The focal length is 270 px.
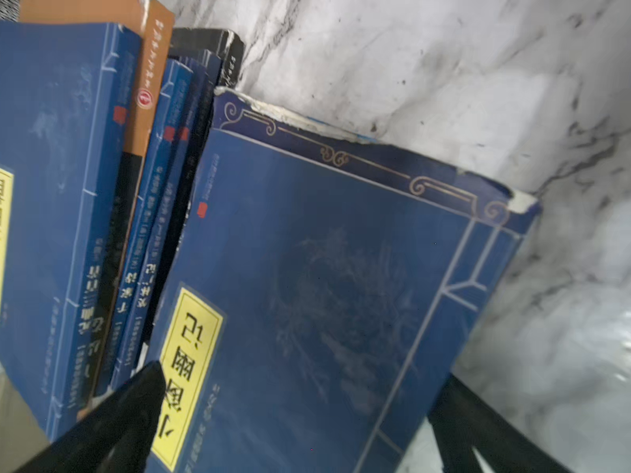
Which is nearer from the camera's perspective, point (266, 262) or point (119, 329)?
point (266, 262)

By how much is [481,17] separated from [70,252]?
0.664 ft

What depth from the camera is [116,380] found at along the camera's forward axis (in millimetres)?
148

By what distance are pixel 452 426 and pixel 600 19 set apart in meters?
0.133

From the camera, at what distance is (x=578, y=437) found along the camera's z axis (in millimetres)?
95

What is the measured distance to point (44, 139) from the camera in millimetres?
124

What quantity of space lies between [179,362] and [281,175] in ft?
0.343

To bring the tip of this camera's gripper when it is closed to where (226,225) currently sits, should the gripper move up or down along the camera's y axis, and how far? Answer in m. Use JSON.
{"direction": "up", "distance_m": 0.054}

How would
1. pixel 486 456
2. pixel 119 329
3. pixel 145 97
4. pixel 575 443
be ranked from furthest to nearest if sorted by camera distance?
pixel 119 329
pixel 145 97
pixel 575 443
pixel 486 456

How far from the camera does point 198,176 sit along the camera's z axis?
0.420ft

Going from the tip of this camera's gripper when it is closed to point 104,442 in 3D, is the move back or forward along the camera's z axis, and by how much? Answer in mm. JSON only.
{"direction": "back", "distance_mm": 32}

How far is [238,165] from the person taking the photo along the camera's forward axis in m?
0.120

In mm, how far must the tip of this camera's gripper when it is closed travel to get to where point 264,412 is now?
34

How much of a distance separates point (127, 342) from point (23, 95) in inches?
5.48

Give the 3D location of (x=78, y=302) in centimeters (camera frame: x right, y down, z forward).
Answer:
(-11.1, 2.9, 11.6)

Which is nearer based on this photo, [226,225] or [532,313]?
[532,313]

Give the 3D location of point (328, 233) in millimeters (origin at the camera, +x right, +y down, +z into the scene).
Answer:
(4, -1, 106)

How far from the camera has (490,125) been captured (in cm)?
10.7

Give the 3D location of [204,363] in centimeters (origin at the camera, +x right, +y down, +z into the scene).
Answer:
(-5.5, 5.8, 12.8)

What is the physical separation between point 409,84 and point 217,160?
0.309ft

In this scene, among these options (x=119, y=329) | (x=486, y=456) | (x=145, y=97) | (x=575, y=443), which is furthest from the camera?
(x=119, y=329)

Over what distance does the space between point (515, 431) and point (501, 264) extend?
0.041m

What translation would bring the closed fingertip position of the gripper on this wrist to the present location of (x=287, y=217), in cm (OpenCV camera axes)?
(-0.5, -5.6, 1.6)

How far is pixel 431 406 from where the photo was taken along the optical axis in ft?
0.297

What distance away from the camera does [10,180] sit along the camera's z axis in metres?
0.137

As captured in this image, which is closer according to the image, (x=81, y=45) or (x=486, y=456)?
(x=486, y=456)

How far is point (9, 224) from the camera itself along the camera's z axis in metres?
0.139
